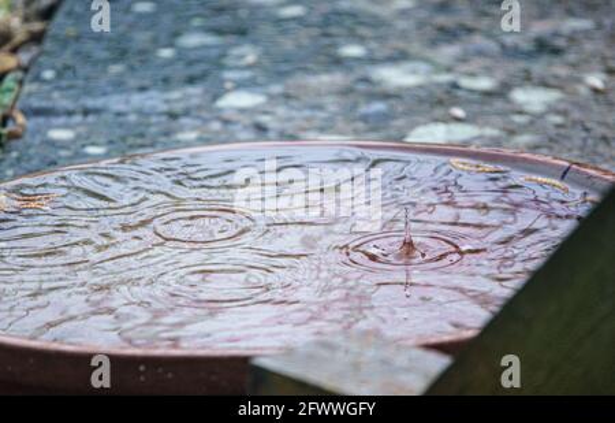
Prompt: Going by depth from the camera, is the point at (94, 188) the nearer one relative to the point at (463, 115)? Write 1 for yes and 0 for no.
Response: 1

Prompt: How far is the small pebble seen at (450, 133) from me, looking through this camera?
Response: about 83.9 cm

Prompt: From where this photo was taken, how far away is the point at (84, 137)?
Response: about 85.9 cm

Prompt: How far does the point at (459, 118) lie from the point of view of this shot?
Response: about 85.9 cm

Prompt: Estimate the distance that separates the small pebble seen at (450, 133) and the point at (459, 118).
Response: about 2.3 cm

